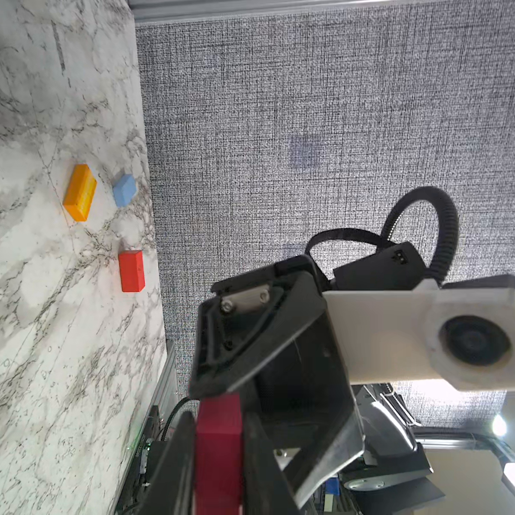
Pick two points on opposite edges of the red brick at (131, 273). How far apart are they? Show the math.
Actual span ~ 6.4 cm
Opposite edges: (130, 250), (133, 292)
Span in pixels = sqrt((133 - 130)**2 + (292 - 250)**2) = 42 px
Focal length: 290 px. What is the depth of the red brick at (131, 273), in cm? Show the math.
Distance from the camera = focal length * actual span / span in pixels = 290 * 6.4 / 42 = 44.2 cm
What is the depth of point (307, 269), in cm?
16.5
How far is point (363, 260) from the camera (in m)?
0.223
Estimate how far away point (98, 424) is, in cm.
38.0
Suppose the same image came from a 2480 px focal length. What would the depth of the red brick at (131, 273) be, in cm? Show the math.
Distance from the camera = focal length * actual span / span in pixels = 2480 * 6.4 / 42 = 377.9 cm
